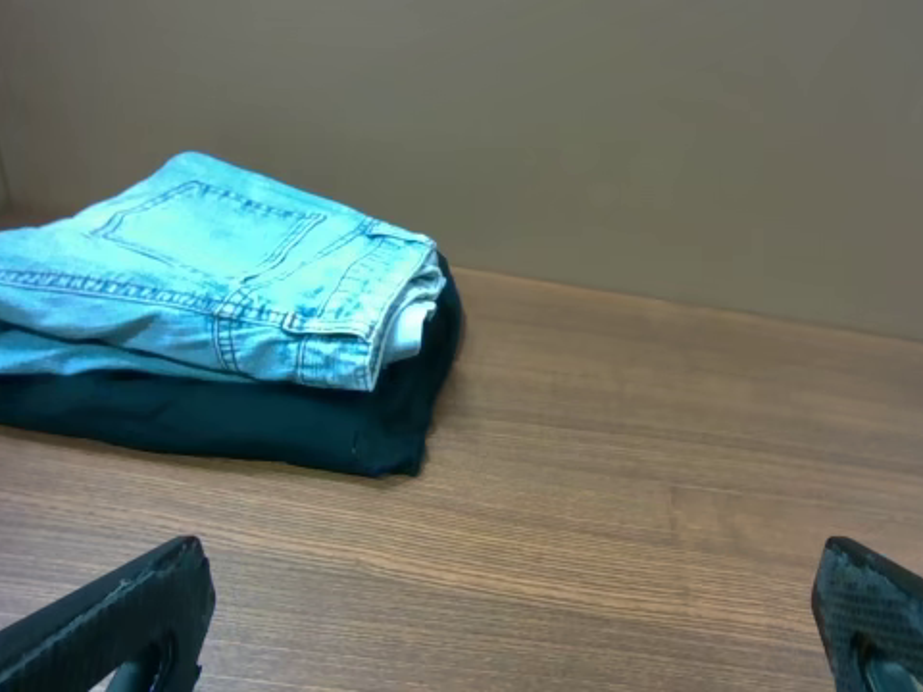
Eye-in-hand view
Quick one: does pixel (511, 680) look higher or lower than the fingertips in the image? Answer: lower
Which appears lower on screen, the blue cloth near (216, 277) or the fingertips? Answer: the fingertips
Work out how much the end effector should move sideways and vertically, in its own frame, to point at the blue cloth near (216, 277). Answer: 18.1 centimeters to the left / 5.4 centimeters down
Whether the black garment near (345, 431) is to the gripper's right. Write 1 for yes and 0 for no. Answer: 0
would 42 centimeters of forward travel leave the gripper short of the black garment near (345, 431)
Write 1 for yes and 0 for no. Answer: 0
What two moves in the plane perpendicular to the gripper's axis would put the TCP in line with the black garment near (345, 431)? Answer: 9.6 centimeters to the left / 12.1 centimeters down
